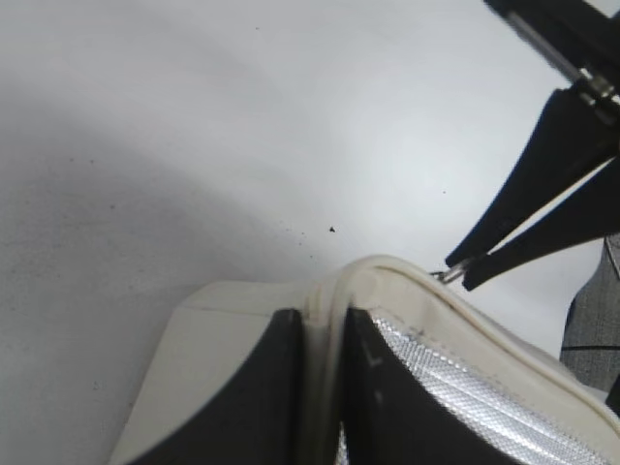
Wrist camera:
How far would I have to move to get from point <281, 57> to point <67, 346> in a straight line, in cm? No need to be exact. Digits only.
20
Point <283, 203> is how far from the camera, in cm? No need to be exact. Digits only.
28
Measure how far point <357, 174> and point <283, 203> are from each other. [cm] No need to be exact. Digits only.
6
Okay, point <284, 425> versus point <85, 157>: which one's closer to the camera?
point <284, 425>
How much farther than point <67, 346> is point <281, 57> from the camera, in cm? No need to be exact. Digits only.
7
